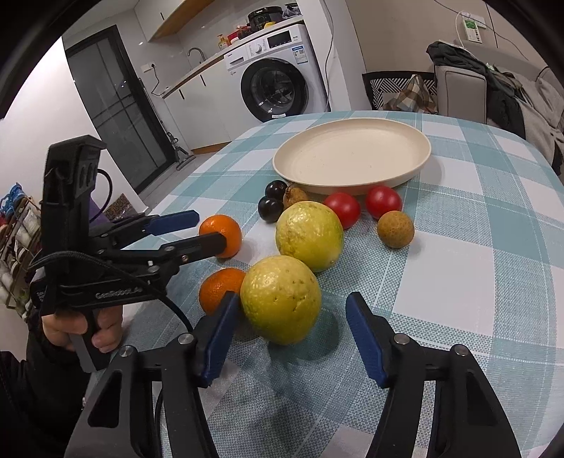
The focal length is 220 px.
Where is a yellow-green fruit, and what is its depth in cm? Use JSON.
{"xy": [281, 293], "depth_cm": 10.5}
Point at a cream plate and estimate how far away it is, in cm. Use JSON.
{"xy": [351, 155], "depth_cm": 27.6}
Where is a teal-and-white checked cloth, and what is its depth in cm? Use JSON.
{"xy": [312, 388], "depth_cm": 11.1}
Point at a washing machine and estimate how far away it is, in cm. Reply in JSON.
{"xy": [275, 75], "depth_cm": 116.2}
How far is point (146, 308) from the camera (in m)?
0.196
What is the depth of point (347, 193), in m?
0.180
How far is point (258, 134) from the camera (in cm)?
49.9
